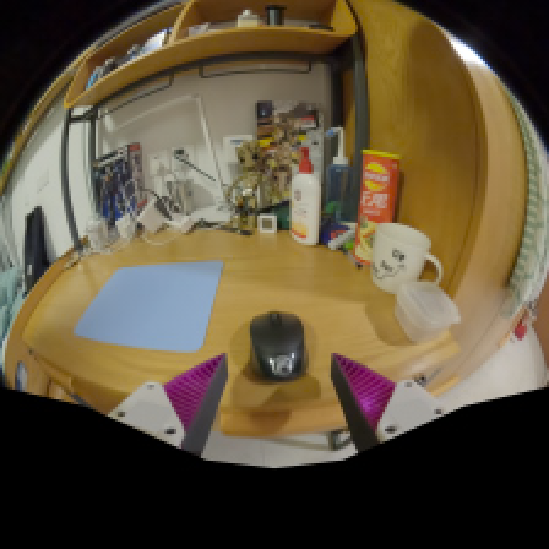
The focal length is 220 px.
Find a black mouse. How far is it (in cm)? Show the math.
Pixel: (278, 354)
Edge pixels: (253, 346), (305, 346)
Apparent size = 305 - 253 = 52 px
True size: about 4.9 cm
Distance from the camera = focal length * true size / apparent size = 220 * 4.9 / 52 = 20.7 cm
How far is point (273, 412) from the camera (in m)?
0.191
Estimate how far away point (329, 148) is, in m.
0.543
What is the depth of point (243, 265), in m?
0.388
